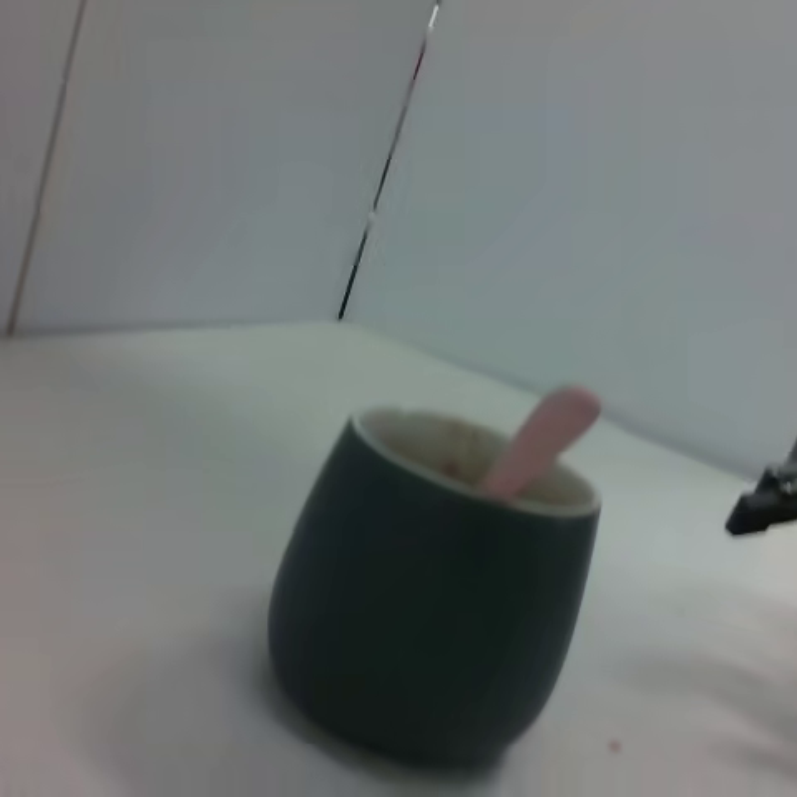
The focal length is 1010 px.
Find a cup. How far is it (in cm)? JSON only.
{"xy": [427, 598], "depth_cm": 27.7}
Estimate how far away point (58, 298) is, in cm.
60.4
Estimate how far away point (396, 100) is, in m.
0.856
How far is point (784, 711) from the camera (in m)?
0.412
